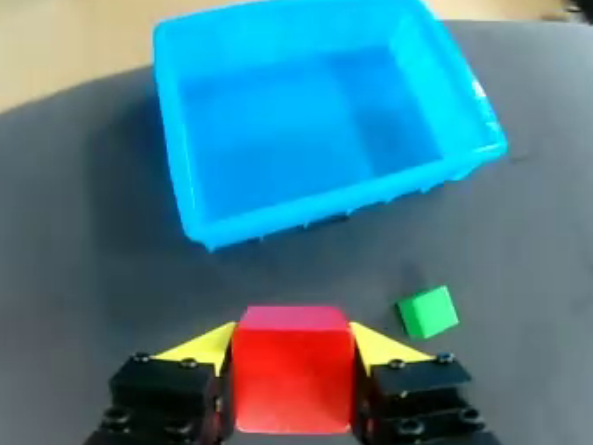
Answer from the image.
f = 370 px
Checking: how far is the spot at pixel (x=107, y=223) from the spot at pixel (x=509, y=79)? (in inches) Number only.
16.9
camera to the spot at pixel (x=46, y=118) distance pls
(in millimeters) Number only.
284
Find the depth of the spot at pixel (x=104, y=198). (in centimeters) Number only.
27.0
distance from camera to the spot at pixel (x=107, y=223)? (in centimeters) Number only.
26.6
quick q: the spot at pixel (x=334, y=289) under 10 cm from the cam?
nope
